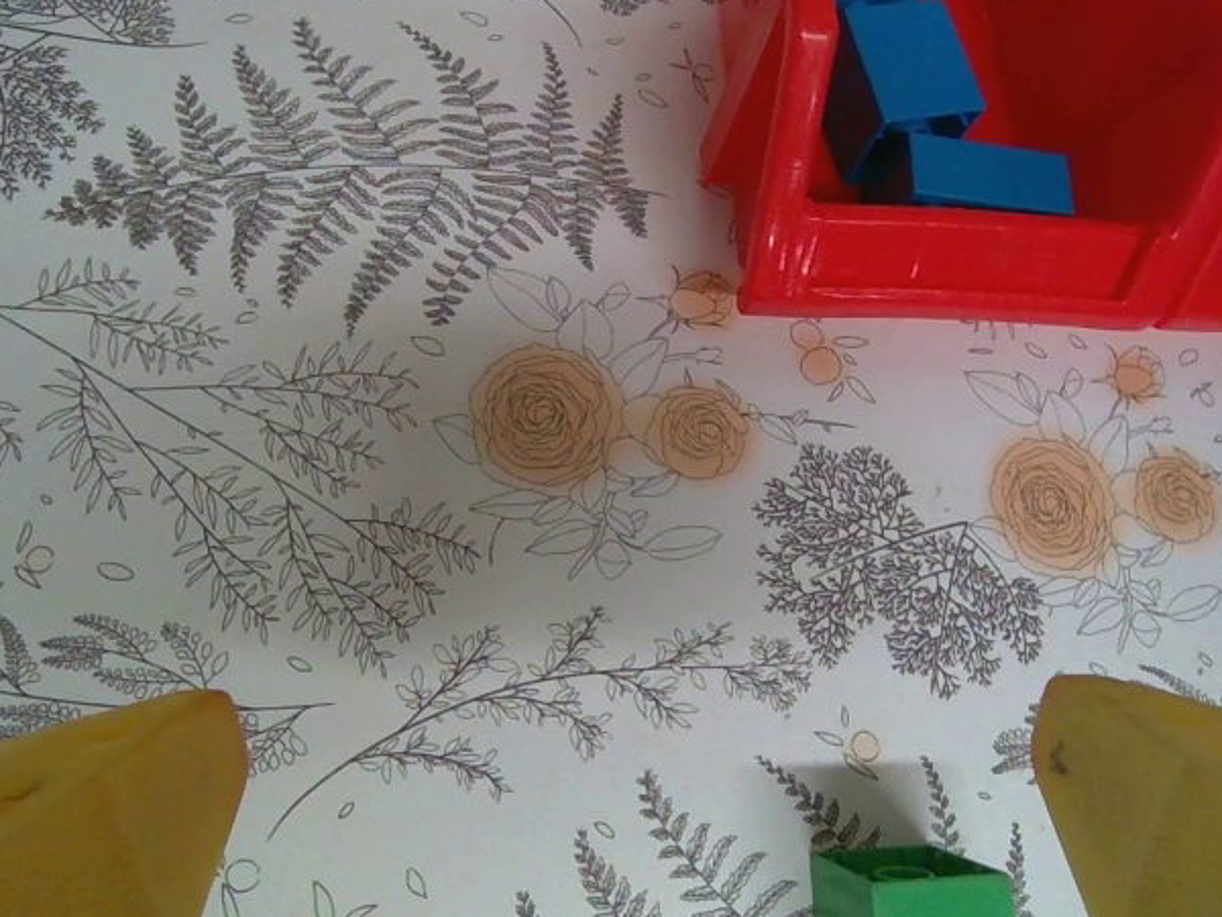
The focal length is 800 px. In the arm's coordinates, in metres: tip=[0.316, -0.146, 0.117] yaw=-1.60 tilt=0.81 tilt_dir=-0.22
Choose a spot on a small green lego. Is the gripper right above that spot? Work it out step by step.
Small green lego: pixel (897, 881)
Going straight down, the gripper lands at: (550, 719)
Gap right in the image: about 0.069 m
Gap up in the image: about -0.032 m
Image right, in the arm's axes = (cos(yaw), sin(yaw)) = (cos(-1.60), sin(-1.60)) = (-0.029, -1.000)
Image up, in the arm's axes = (-sin(yaw), cos(yaw)) = (1.000, -0.029)
Move = gap right * image right + gap up * image up = 0.069 * (-0.029, -1.000) + (-0.032) * (1.000, -0.029) = (-0.034, -0.068) m
Target = tip + move = (0.316, -0.146) + (-0.034, -0.068) = (0.282, -0.214) m
Distance to move = sqrt((-0.034)^2 + (-0.068)^2) = 0.076 m
Lined up (within 0.02 m)? 0.076 >= 0.02, so no
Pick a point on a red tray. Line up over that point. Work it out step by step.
Red tray: pixel (1119, 54)
Going straight down, the gripper lands at: (550, 719)
Gap right in the image: about 0.149 m
Gap up in the image: about 0.172 m
Image right, in the arm's axes = (cos(yaw), sin(yaw)) = (cos(-1.60), sin(-1.60)) = (-0.029, -1.000)
Image up, in the arm's axes = (-sin(yaw), cos(yaw)) = (1.000, -0.029)
Move = gap right * image right + gap up * image up = 0.149 * (-0.029, -1.000) + 0.172 * (1.000, -0.029) = (0.168, -0.154) m
Target = tip + move = (0.316, -0.146) + (0.168, -0.154) = (0.484, -0.300) m
Distance to move = sqrt(0.168^2 + (-0.154)^2) = 0.228 m
Lined up before the move (within 0.02 m)? 0.228 >= 0.02, so no
